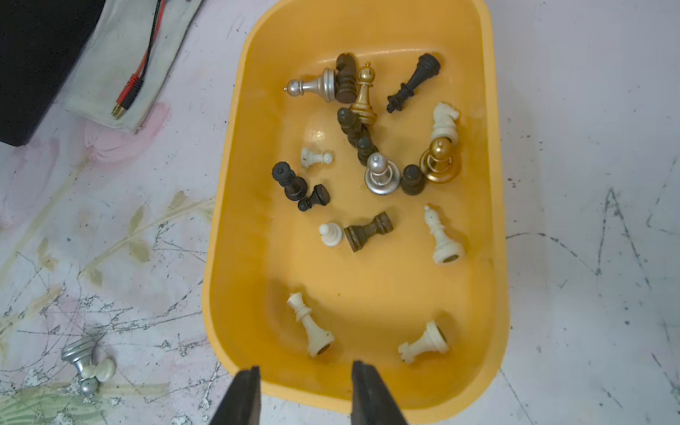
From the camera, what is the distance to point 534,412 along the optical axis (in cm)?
22.9

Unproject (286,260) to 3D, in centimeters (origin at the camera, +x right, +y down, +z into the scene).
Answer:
(-4.2, 3.2, 27.9)

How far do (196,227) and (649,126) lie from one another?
325 mm

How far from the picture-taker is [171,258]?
0.30m

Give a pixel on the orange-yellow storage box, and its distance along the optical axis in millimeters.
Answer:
(378, 20), 269 millimeters

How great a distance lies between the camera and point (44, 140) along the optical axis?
1.234 feet

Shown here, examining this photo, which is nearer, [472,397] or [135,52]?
[472,397]

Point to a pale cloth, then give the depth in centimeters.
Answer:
(139, 43), 35.8 centimeters

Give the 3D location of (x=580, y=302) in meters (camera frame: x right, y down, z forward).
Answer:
(0.137, 0.047, 0.236)

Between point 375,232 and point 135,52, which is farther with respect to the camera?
point 135,52

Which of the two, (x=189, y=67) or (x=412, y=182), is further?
(x=189, y=67)

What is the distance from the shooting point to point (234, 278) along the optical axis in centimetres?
24.3

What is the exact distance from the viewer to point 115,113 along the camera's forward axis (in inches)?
13.73

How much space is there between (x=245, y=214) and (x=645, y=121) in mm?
261

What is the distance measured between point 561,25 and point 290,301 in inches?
10.44

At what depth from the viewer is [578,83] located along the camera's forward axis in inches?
10.29

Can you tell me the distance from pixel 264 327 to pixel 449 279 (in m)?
0.13

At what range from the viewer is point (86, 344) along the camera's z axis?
0.29m

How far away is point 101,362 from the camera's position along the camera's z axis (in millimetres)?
294
